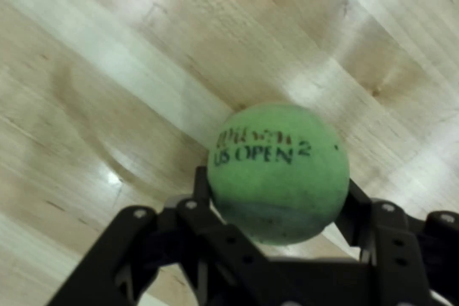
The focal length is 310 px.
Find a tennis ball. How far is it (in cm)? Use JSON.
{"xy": [278, 170], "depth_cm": 11.5}
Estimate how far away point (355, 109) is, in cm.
17.2
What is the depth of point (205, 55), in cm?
16.0
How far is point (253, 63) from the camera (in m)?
0.16
